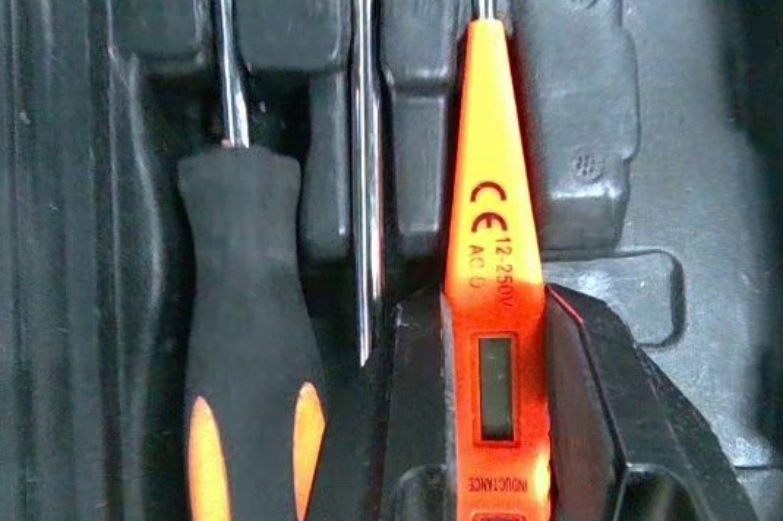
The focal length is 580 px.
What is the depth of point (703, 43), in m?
0.113
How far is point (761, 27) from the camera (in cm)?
10.8
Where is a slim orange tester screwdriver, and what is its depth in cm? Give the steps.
Position in the image: (492, 347)
Edges: (446, 268), (539, 265)
Apparent size = √((539 − 446)² + (268 − 265)²) = 93 px
Real size ≈ 1.5 cm
Distance from the camera = focal length × real size / apparent size = 580 × 1.5 / 93 = 9.4 cm
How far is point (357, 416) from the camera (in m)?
0.068
